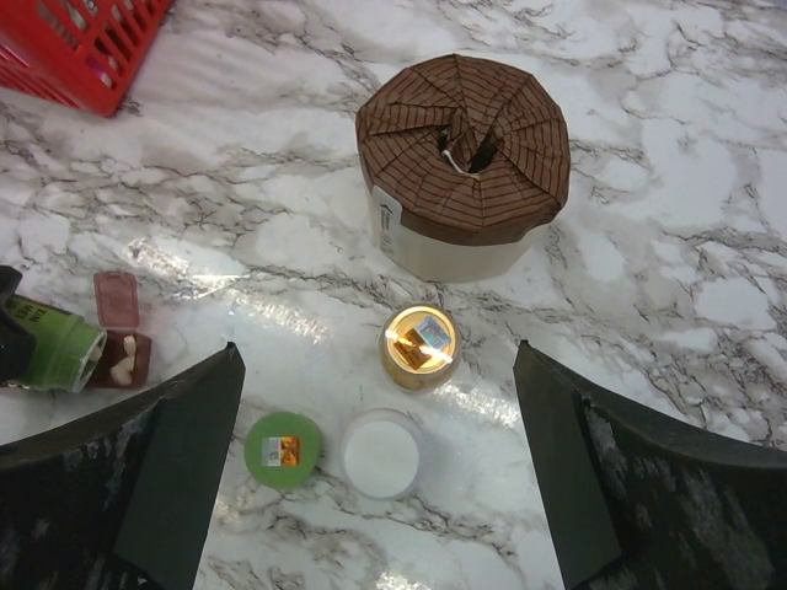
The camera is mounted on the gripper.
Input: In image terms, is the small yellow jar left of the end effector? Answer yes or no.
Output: No
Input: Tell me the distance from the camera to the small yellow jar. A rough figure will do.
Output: 10 inches
